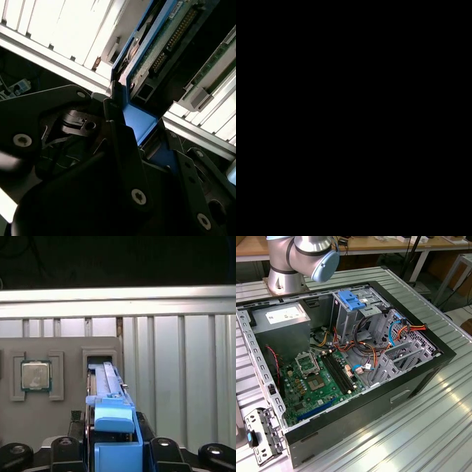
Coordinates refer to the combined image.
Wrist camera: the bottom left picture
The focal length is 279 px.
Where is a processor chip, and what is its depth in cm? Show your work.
Location: (35, 375)
Edges: (36, 360), (36, 391)
Size in the image = 391 - 360 = 31 px
Real size ≈ 3.7 cm
Distance from the camera = focal length * real size / size in the image = 279 * 3.7 / 31 = 33.3 cm
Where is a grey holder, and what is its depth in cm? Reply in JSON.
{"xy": [70, 348], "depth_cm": 34.7}
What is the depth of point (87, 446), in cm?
12.7
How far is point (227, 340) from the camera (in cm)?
36.1
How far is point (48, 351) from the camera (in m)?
0.342
